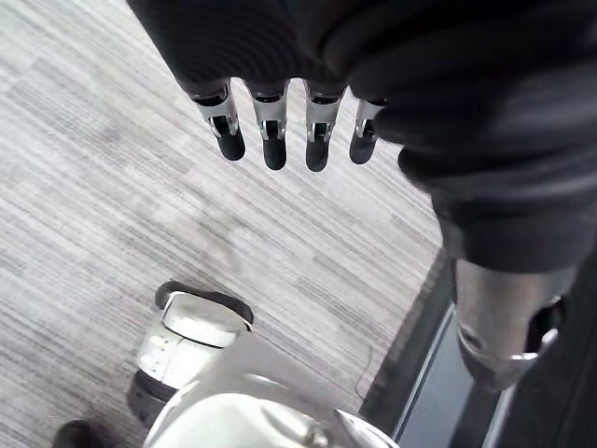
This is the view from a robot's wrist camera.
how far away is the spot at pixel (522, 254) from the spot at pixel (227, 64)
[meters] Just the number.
0.094
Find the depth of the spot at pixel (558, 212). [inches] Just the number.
2.3
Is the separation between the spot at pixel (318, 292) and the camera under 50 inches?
yes
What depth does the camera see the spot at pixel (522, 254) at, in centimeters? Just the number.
6.5
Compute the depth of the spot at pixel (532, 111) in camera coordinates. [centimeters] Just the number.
4.8
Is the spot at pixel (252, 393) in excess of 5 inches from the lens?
yes
